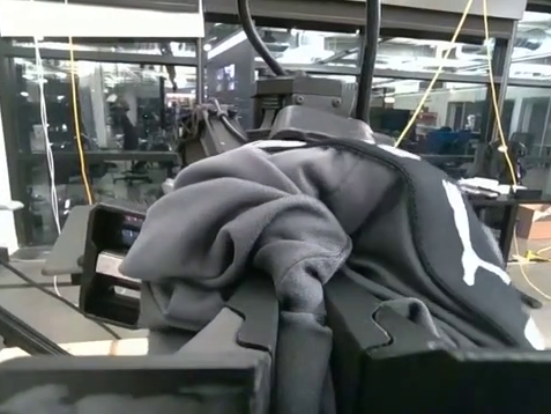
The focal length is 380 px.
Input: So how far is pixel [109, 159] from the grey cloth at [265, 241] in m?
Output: They're about 3.59 meters apart.
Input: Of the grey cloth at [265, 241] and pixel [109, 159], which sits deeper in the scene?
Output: My answer is pixel [109, 159].
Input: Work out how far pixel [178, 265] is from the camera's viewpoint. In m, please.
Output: Pixel [178, 265] sits about 0.10 meters away.
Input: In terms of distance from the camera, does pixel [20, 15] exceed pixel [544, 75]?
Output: No.
